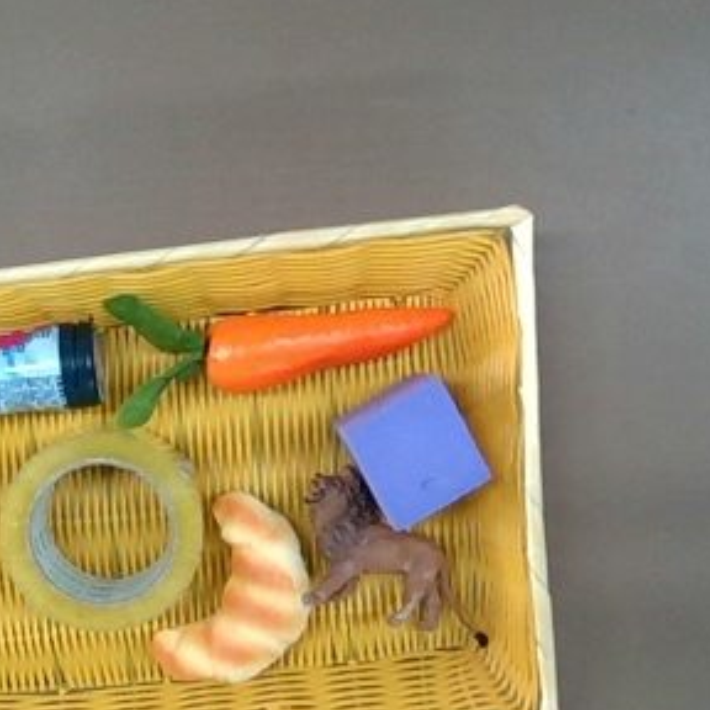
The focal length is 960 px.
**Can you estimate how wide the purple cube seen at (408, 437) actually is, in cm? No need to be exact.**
6 cm.

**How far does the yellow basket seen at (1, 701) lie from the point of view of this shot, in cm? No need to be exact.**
58 cm.

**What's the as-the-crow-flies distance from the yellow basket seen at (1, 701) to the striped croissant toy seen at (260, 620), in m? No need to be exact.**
0.17 m.

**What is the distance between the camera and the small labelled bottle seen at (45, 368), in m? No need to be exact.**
0.51 m.

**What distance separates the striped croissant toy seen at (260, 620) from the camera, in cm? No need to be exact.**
54 cm.

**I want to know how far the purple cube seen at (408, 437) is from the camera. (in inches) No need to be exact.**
20 in.

